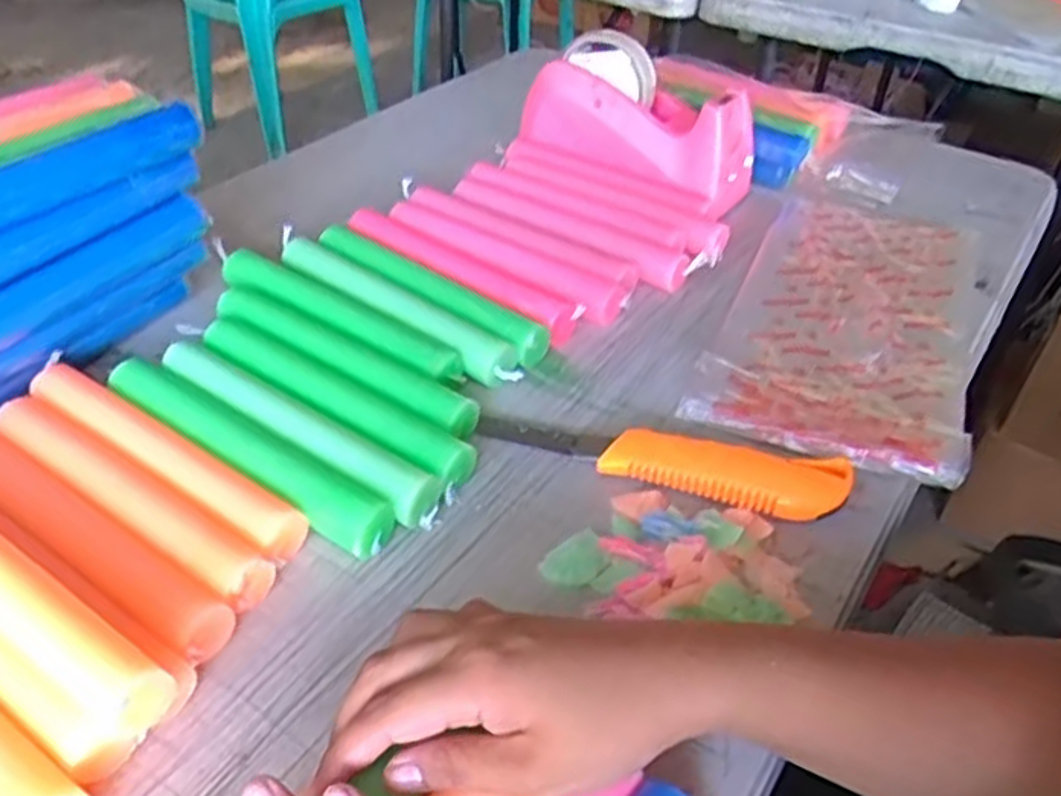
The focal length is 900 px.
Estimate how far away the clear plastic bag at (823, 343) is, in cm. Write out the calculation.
Edges: (687, 384), (969, 453)
Real span ≈ 20.0 cm
Span in the image = √((969 - 687)² + (453 - 384)²) = 290 px
Depth = focal length · real span / span in the image = 900 · 20.0 / 290 = 62.1 cm
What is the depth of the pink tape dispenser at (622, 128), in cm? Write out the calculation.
Edges: (522, 115), (754, 159)
Real span ≈ 19.6 cm
Span in the image = √((754 - 522)² + (159 - 115)²) = 236 px
Depth = focal length · real span / span in the image = 900 · 19.6 / 236 = 74.7 cm
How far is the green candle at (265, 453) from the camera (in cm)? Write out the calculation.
Edges: (115, 366), (388, 541)
Real span ≈ 17.5 cm
Span in the image = √((388 - 115)² + (541 - 366)²) = 324 px
Depth = focal length · real span / span in the image = 900 · 17.5 / 324 = 48.6 cm
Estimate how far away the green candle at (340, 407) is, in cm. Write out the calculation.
Edges: (207, 327), (471, 472)
Real span ≈ 17.5 cm
Span in the image = √((471 - 207)² + (472 - 327)²) = 301 px
Depth = focal length · real span / span in the image = 900 · 17.5 / 301 = 52.3 cm
